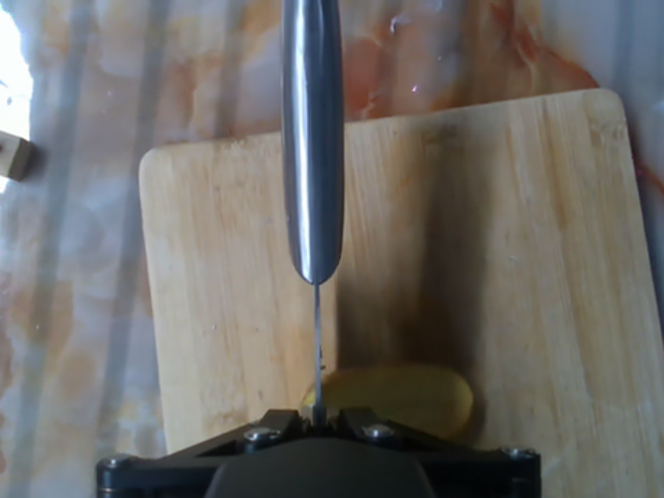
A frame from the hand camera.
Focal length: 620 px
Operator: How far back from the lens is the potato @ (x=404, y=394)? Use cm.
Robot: about 28.5 cm
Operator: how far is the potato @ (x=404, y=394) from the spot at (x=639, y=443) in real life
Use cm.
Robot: about 11.0 cm
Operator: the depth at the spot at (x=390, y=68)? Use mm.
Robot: about 316 mm
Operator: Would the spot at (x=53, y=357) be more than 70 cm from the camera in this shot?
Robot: no
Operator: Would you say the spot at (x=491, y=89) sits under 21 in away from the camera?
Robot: yes
